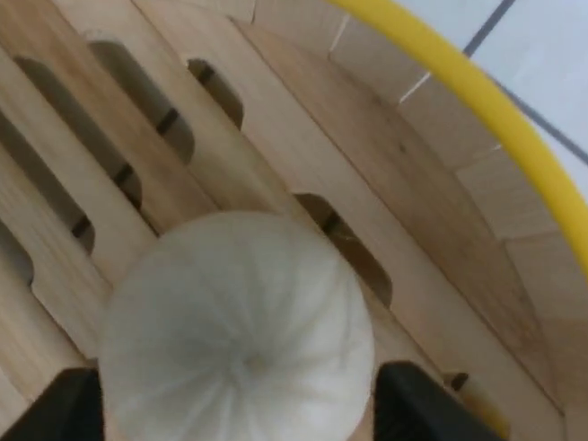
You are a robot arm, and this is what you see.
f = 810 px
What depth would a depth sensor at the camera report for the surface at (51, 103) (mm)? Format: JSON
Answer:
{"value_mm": 182}
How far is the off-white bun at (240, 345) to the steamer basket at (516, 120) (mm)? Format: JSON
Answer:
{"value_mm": 68}
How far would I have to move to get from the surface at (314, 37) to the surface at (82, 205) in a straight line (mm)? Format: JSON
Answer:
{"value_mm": 63}
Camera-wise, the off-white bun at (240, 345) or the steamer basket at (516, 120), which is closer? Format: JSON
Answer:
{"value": "off-white bun"}
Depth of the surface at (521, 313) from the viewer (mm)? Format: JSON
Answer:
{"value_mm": 180}
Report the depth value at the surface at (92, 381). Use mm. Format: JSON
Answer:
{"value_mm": 108}
